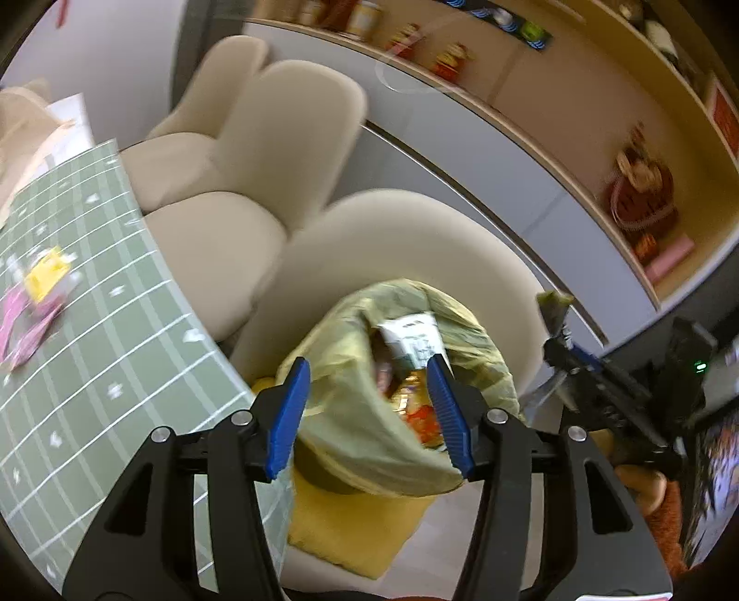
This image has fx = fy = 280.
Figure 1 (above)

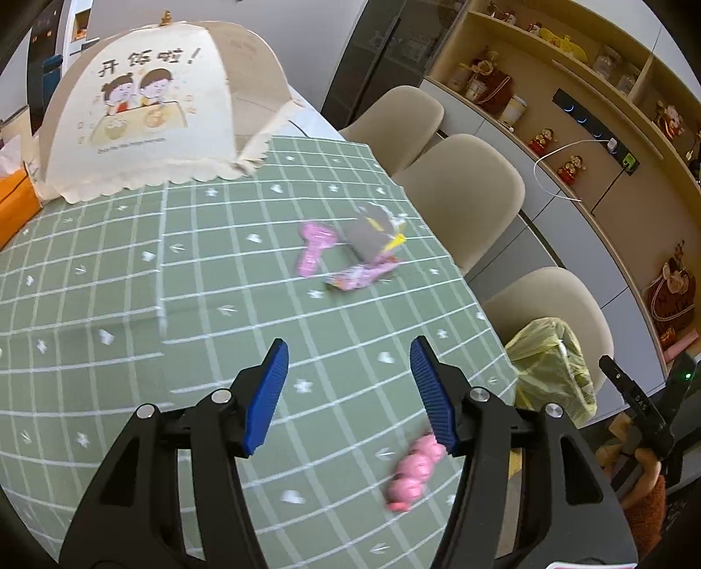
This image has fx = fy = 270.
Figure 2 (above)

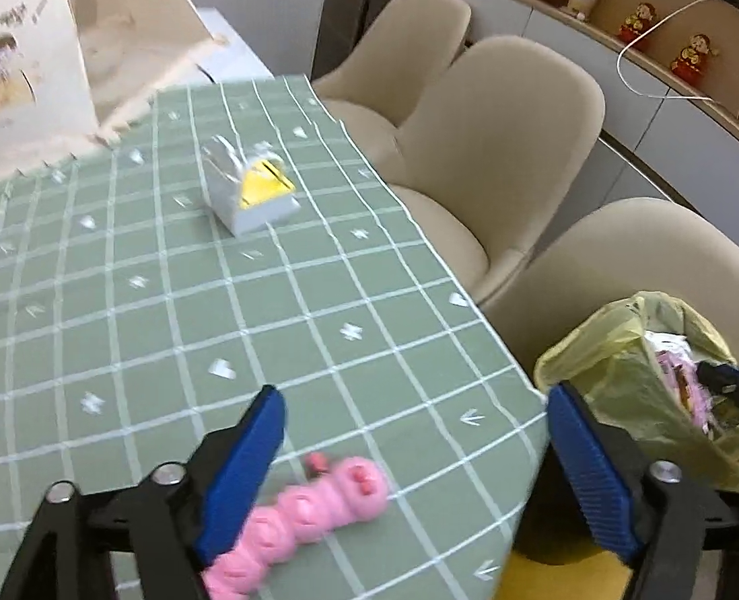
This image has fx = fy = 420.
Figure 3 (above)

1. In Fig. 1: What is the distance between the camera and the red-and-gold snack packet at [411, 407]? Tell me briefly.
Roughly 264 mm from the viewpoint.
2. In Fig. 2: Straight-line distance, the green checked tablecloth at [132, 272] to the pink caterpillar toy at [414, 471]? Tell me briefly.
Roughly 355 mm.
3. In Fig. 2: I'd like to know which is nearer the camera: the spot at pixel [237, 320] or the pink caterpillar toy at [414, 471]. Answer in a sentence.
I'd say the pink caterpillar toy at [414, 471].
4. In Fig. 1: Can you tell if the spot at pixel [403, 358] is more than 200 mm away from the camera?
yes
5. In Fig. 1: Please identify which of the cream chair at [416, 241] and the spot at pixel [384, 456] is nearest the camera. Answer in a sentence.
The spot at pixel [384, 456] is in front.
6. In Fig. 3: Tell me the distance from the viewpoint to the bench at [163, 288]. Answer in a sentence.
That's 293 mm.
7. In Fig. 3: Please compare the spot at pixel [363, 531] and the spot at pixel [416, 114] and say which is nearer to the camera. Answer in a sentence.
The closer one is the spot at pixel [363, 531].
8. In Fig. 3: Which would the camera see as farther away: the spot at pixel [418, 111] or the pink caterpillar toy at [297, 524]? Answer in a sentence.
The spot at pixel [418, 111], it's more distant.
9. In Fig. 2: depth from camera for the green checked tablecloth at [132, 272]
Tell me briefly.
About 225 mm from the camera.
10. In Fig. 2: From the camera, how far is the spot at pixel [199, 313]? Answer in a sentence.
The spot at pixel [199, 313] sits about 237 mm away.
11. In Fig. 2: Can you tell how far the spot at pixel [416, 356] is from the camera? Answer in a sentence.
It's 110 mm away.
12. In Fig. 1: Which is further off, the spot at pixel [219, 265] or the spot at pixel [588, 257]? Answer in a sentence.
I'd go with the spot at pixel [219, 265].
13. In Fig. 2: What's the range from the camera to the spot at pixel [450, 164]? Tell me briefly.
About 845 mm from the camera.
